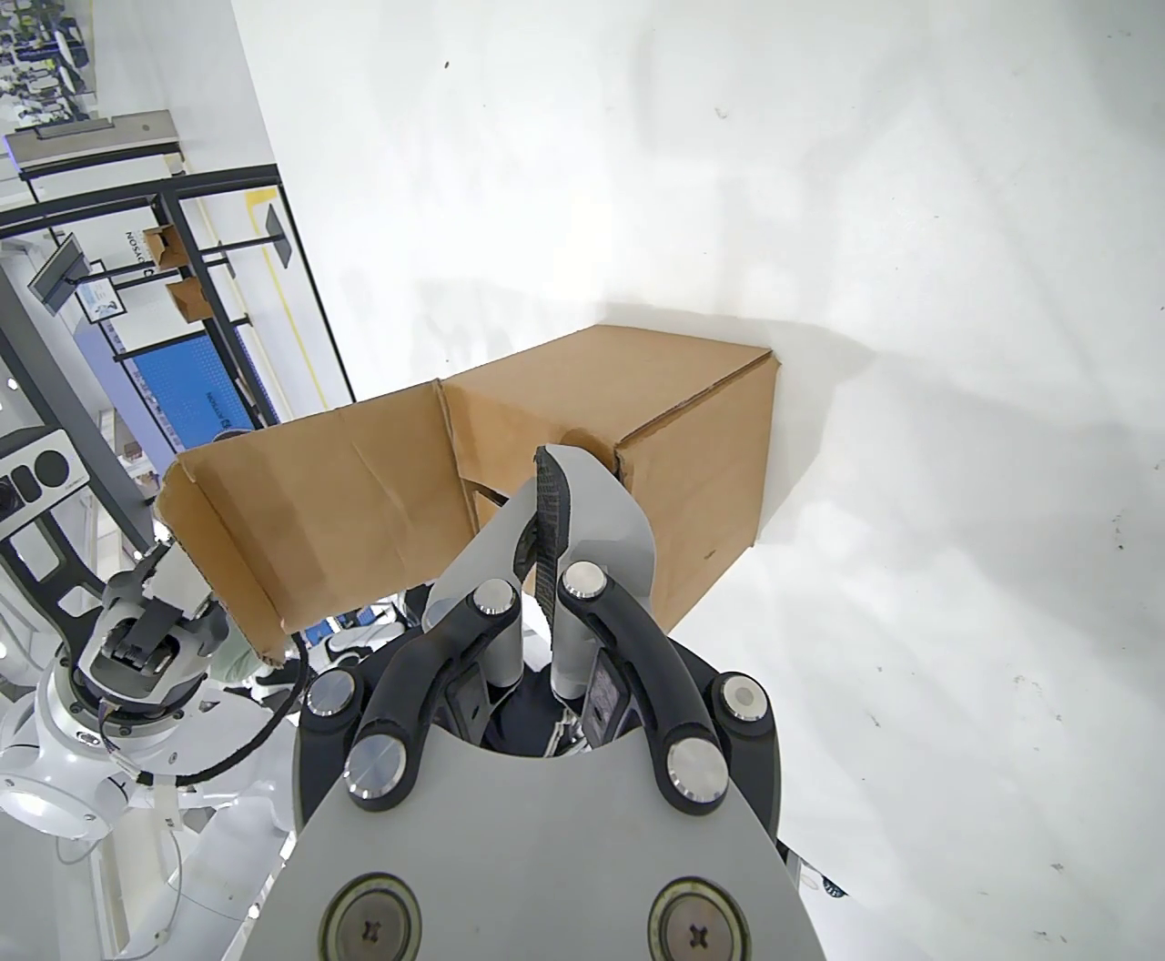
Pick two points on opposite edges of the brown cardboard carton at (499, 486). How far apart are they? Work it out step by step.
Real span ≈ 19.7 cm
Endpoints: (160, 510), (763, 468)
Span in pixels = √((763 - 160)² + (510 - 468)²) = 604 px
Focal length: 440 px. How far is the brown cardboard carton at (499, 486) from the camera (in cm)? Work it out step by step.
Distance from the camera = focal length · real span / span in pixels = 440 · 19.7 / 604 = 14.4 cm
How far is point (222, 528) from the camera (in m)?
0.150
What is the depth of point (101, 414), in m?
3.859
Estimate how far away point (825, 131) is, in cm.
10.4
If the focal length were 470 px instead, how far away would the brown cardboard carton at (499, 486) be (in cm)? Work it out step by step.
Distance from the camera = focal length · real span / span in pixels = 470 · 19.7 / 604 = 15.3 cm
